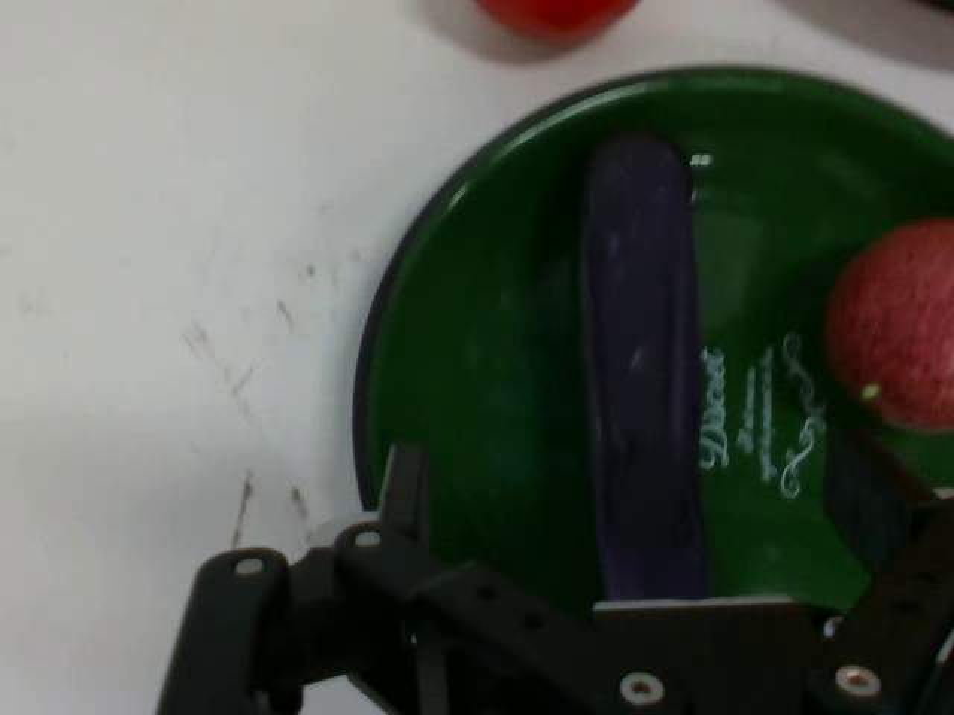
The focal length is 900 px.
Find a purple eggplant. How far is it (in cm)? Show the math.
Pixel: (646, 373)
Endpoints: (587, 369), (698, 363)
Apparent span = √((698 - 587)² + (369 - 363)²) = 111 px
True span ≈ 3.2 cm
Depth = focal length · true span / apparent span = 900 · 3.2 / 111 = 25.9 cm
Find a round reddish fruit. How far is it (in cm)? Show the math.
Pixel: (895, 321)
Endpoints: (889, 234), (889, 420)
Apparent span = 420 - 234 = 186 px
True span ≈ 5.5 cm
Depth = focal length · true span / apparent span = 900 · 5.5 / 186 = 26.6 cm
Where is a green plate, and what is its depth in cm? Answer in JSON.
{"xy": [492, 344], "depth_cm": 28.8}
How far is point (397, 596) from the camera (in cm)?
12.1
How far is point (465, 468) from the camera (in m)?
0.280
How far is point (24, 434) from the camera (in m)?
0.286
